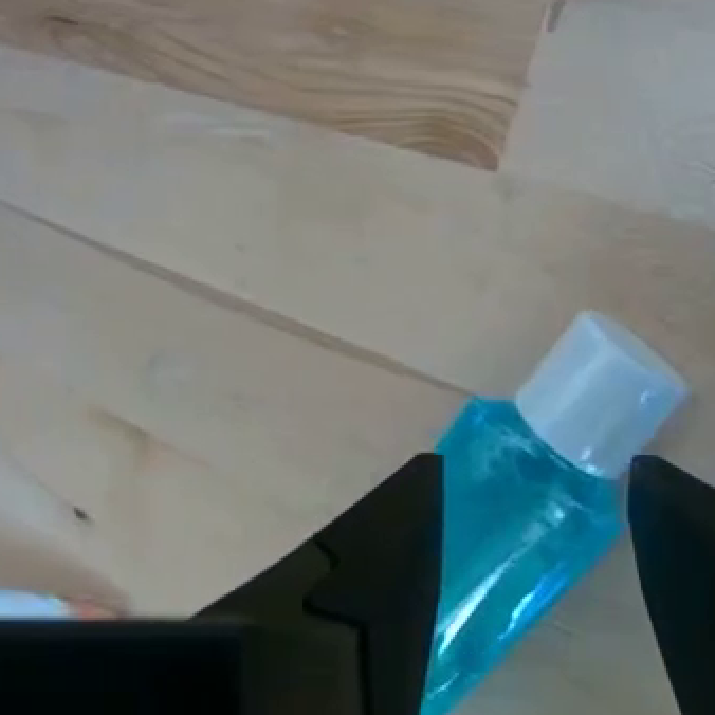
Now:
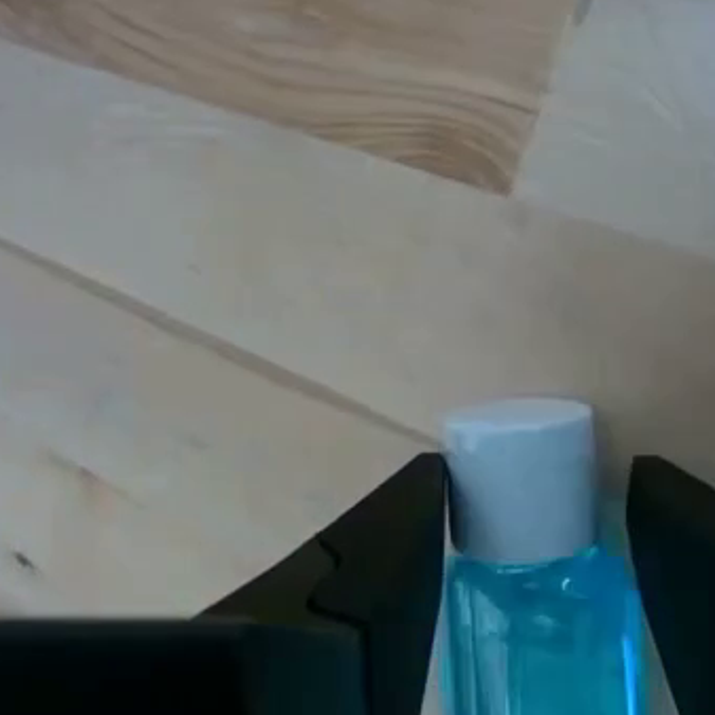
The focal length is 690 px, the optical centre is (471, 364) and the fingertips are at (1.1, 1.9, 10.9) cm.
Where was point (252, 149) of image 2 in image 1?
[288, 143]
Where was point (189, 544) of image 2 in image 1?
[231, 490]
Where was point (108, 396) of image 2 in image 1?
[163, 364]
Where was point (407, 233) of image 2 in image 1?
[415, 206]
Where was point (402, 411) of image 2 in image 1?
[430, 364]
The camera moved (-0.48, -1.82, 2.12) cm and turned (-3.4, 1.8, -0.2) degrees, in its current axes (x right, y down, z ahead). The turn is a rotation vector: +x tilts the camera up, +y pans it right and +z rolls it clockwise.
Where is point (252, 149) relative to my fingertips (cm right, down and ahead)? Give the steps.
Match in image 1: (288, 143)
Lens distortion: small
With the camera's turn undone = (288, 143) rotated by (3.4, -1.8, 0.2) degrees = (261, 94)
Shift in y = 94 - 149 = -55 px
Pixels from centre = 94 - 364 = -270 px
Depth = (focal length * move down - pixels from centre * move ahead) / shift = (690 * (-1.82) - (-270) * 2.12) / (-55) = (-1255.8 - (-572.4)) / (-55) = -683.4 / (-55) = 12.4 cm
Right of the camera = (x - centre x) * depth / focal length = (252 - 471) * 12.4 / 690 = -3.9 cm
Down from the camera = (y - centre y) * depth / focal length = (149 - 364) * 12.4 / 690 = -3.9 cm
Offset = (right, down, depth) - fingertips = (-3.9, -3.9, 12.4) - (1.1, 1.9, 10.9) = (-5.0, -5.8, 1.5) cm
Between the fingers? no
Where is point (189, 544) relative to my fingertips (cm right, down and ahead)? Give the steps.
Match in image 1: (231, 490)
Lens distortion: small
With the camera's turn undone = (231, 490) rotated by (3.4, -1.8, 0.2) degrees = (208, 448)
Shift in y = 448 - 544 = -96 px
Pixels from centre = 448 - 364 = 84 px
Depth = (focal length * move down - pixels from centre * move ahead) / shift = (690 * (-1.82) - 84 * 2.12) / (-96) = (-1255.8 - 178.08) / (-96) = -1433.88 / (-96) = 14.9 cm
Right of the camera = (x - centre x) * depth / focal length = (189 - 471) * 14.9 / 690 = -6.1 cm
Down from the camera = (y - centre y) * depth / focal length = (544 - 364) * 14.9 / 690 = 3.9 cm
Offset = (right, down, depth) - fingertips = (-6.1, 3.9, 14.9) - (1.1, 1.9, 10.9) = (-7.2, 2.0, 4.0) cm
Between the fingers? no
